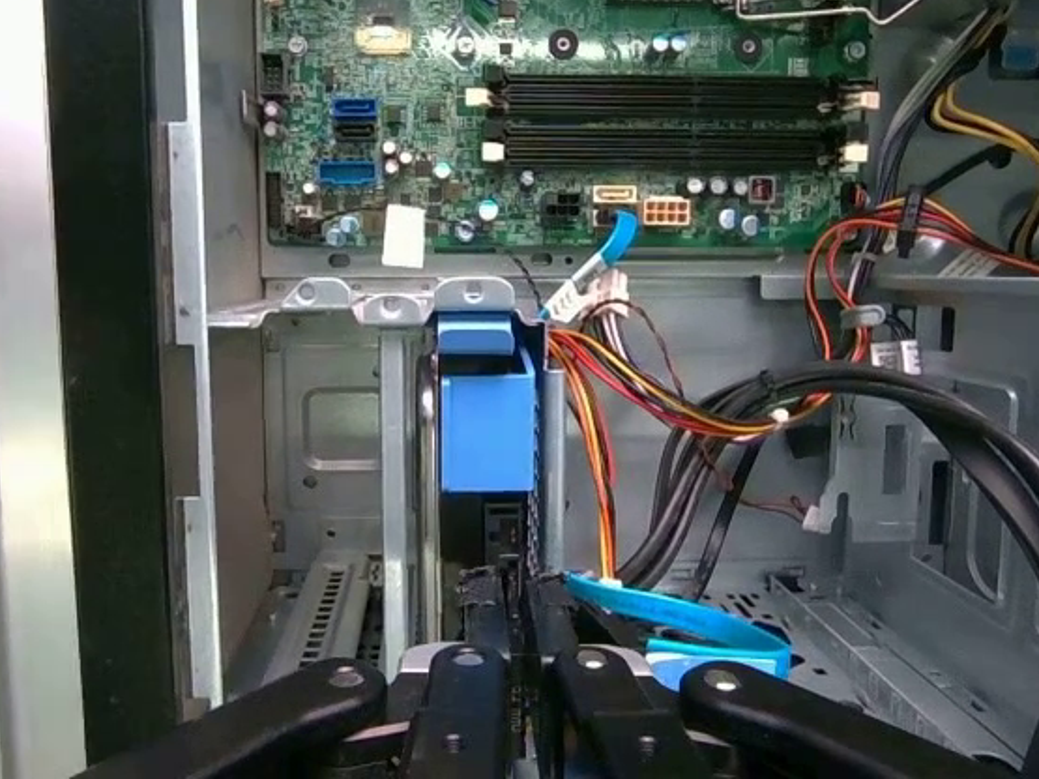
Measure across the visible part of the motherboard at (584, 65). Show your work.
Actual size ≈ 24.3 cm
Endpoints: (261, 65), (865, 65)
Size in the image = 865 − 261 = 604 px
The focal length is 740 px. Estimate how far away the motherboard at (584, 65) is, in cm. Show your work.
Distance = focal length × actual size / size in the image = 740 × 24.3 / 604 = 29.8 cm
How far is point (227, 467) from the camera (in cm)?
24.6
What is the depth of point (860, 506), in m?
0.273
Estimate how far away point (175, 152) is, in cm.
14.8
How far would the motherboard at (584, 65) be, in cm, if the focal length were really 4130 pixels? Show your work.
Distance = focal length × actual size / size in the image = 4130 × 24.3 / 604 = 166.2 cm
